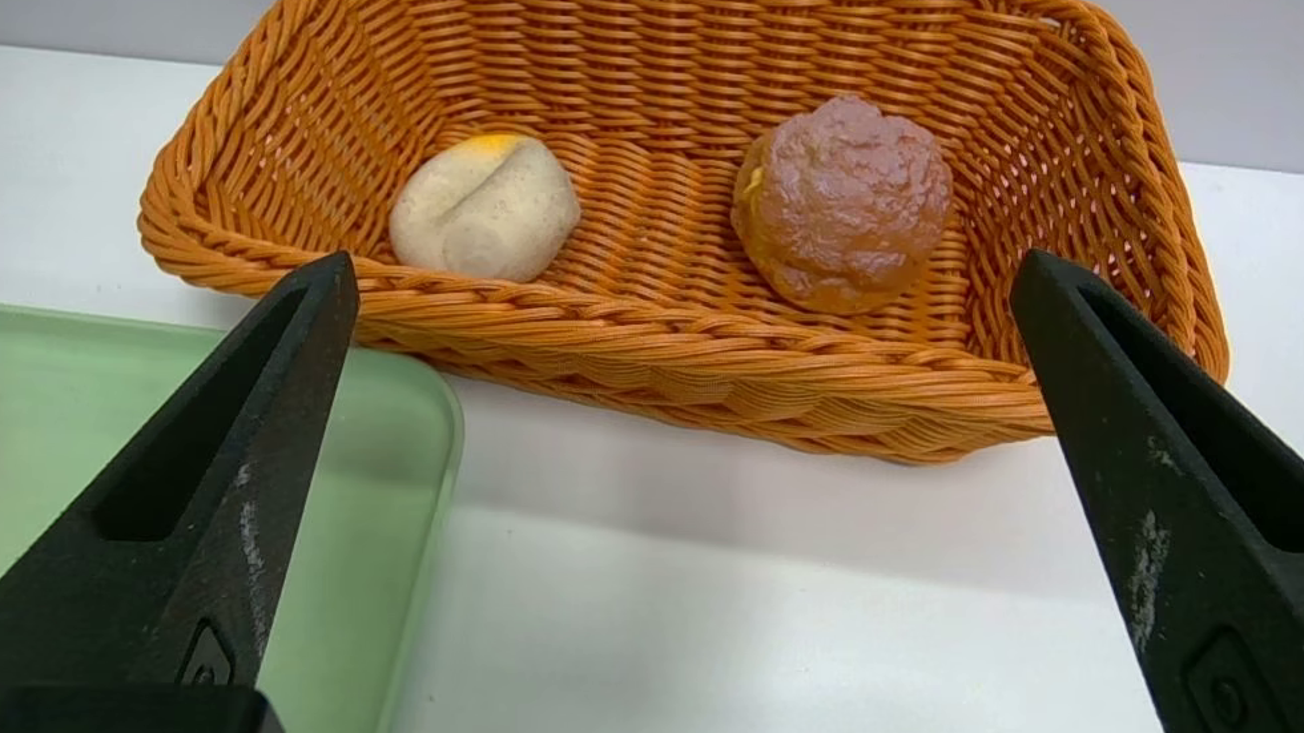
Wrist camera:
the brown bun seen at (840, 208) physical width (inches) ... 2.8
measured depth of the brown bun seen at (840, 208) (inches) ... 11.1
